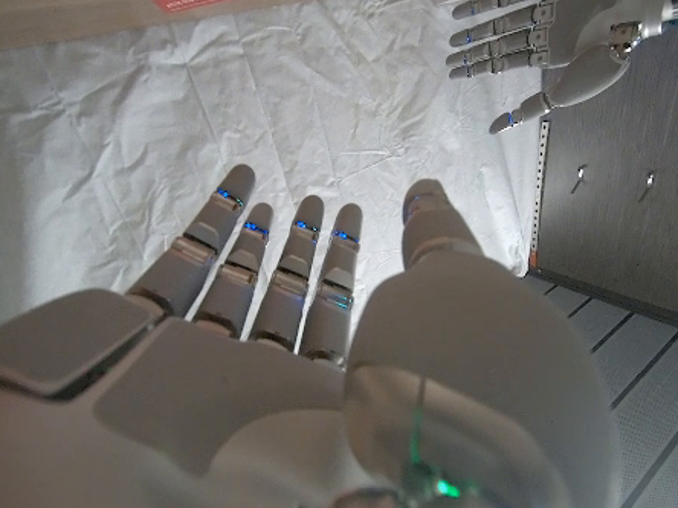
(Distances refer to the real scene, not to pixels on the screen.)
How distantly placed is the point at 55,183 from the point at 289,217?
1.387ft

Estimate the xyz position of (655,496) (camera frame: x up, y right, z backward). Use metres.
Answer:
(-0.856, 1.200, -1.354)

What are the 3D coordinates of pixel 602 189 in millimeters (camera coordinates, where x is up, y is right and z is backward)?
(281, 1249, -1702)

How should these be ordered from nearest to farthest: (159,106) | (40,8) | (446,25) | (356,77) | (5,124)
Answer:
(40,8) < (5,124) < (159,106) < (356,77) < (446,25)

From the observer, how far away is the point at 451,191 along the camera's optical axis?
40.34 inches

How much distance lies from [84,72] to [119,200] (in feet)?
0.619

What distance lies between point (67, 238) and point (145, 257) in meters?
0.124

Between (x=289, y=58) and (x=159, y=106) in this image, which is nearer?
(x=159, y=106)

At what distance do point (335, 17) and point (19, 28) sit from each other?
53.7cm

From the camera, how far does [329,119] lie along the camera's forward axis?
76.0 cm

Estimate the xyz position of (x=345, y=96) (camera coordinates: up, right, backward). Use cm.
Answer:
(32.6, 1.3, -76.8)

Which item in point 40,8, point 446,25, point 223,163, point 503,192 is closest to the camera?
point 40,8

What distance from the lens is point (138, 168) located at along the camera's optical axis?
584mm

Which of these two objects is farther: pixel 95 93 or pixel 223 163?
pixel 223 163

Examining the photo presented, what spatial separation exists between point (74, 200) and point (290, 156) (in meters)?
0.405

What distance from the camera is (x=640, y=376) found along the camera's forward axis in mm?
1660

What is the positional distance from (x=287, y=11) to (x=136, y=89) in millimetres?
319

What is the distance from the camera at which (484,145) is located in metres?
1.049

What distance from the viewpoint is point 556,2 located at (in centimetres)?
36.5

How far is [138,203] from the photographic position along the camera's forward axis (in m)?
0.598

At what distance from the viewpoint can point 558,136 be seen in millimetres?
1685

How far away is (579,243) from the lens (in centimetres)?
189.9

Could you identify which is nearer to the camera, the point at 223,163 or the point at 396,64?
the point at 223,163
